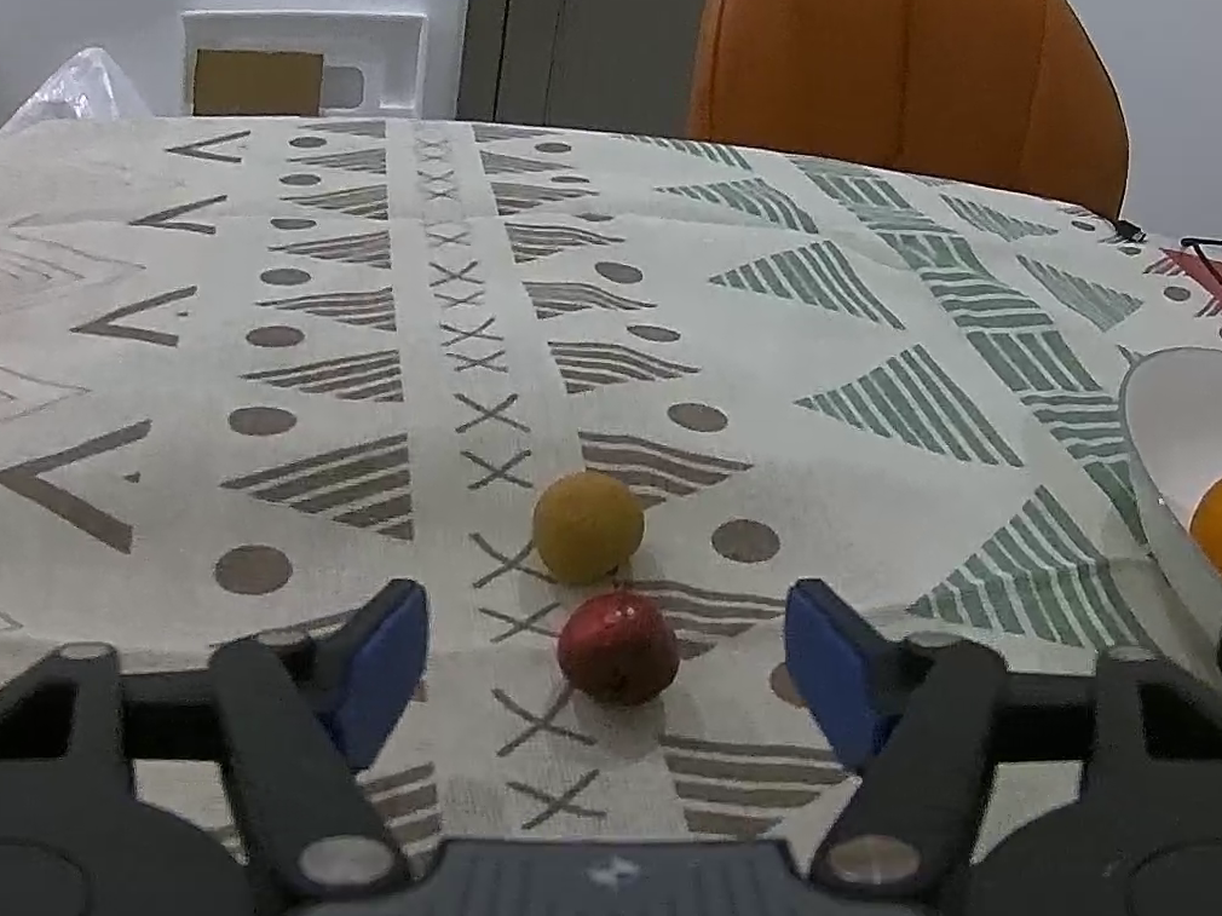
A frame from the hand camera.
Judged by distance to the camera, the small dark red fruit at (x=617, y=654) versus the white plate at (x=1202, y=413) is closer.
the on-screen vertical direction for getting the small dark red fruit at (x=617, y=654) to the white plate at (x=1202, y=413) is up
Since the small dark red fruit at (x=617, y=654) won't move, the white plate at (x=1202, y=413) must go to the left in the image to meet it.
